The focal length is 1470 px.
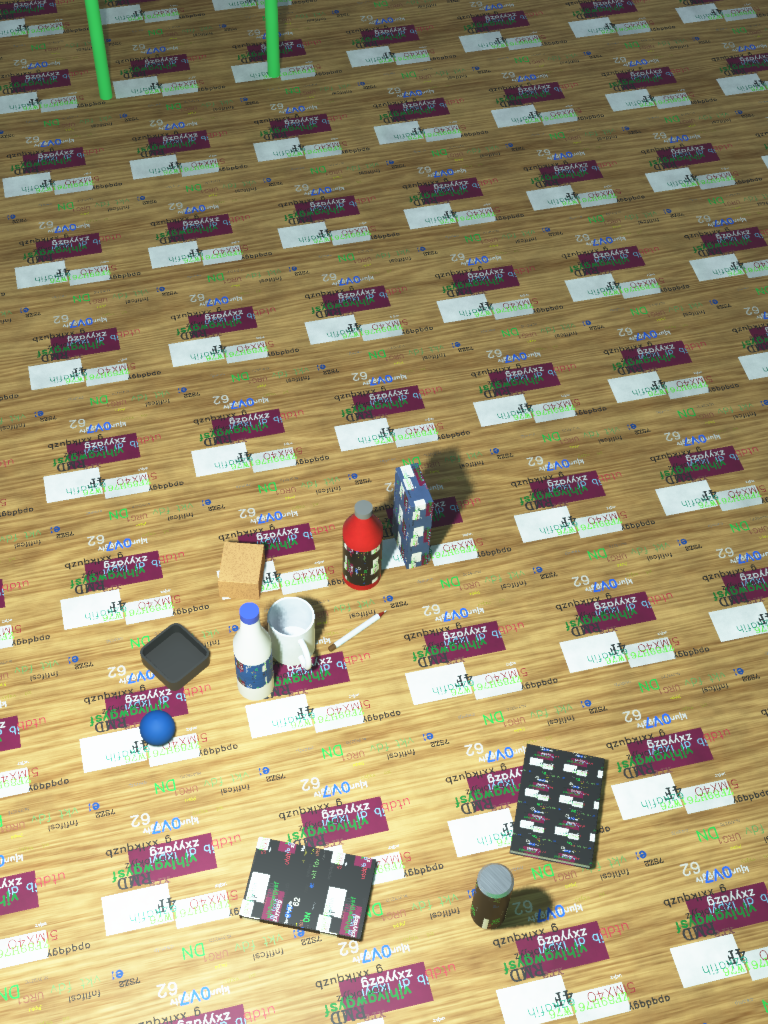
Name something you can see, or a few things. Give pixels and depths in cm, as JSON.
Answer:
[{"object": "bottle", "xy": [253, 655], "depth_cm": 228.1}, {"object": "tray", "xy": [175, 656], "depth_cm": 243.7}]

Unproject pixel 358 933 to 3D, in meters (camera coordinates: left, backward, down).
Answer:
(0.038, -2.162, 0.622)

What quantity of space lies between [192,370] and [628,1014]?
140.8 centimetres

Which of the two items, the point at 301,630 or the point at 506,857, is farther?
the point at 301,630

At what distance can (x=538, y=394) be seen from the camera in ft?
9.165

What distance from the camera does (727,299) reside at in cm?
295.3

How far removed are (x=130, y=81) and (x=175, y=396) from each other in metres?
0.935

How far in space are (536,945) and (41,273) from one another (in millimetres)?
1638

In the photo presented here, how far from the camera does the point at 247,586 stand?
8.121ft

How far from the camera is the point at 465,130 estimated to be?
10.597 feet

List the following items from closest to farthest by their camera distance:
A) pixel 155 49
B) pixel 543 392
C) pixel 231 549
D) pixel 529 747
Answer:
pixel 529 747 < pixel 231 549 < pixel 543 392 < pixel 155 49

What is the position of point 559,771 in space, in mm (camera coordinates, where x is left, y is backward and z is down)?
(-278, -2322, 411)

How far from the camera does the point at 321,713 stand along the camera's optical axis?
238.6 centimetres

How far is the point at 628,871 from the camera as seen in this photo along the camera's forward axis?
2.244m

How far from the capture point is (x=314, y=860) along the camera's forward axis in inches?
87.64

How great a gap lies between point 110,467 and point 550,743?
0.939 meters

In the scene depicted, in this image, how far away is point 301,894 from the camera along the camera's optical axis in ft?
7.200
